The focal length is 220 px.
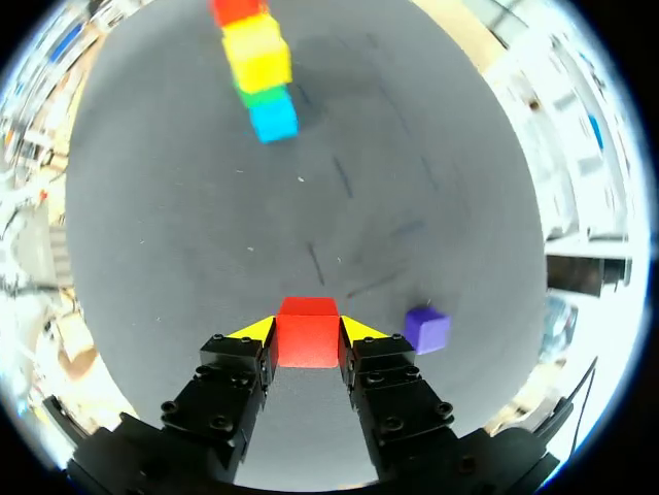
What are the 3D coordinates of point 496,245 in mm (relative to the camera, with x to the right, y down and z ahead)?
(204, 6, 183)

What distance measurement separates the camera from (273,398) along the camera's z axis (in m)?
0.17

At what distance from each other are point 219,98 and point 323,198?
0.15 metres

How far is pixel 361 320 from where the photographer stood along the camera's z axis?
0.18 meters

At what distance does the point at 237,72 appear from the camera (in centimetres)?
9.0

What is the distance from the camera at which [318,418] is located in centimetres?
17.6

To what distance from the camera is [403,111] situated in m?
0.18

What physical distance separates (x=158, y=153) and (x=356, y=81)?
214 millimetres

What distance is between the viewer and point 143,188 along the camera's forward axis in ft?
0.54

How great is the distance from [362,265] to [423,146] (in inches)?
5.06

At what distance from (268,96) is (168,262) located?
0.539 feet

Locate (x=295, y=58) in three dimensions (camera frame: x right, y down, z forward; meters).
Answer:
(-0.022, -0.195, 0.171)

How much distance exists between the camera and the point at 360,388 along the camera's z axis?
2.37 inches

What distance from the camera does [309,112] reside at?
0.565 ft

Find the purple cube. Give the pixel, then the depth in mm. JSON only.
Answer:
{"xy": [425, 330], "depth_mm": 148}
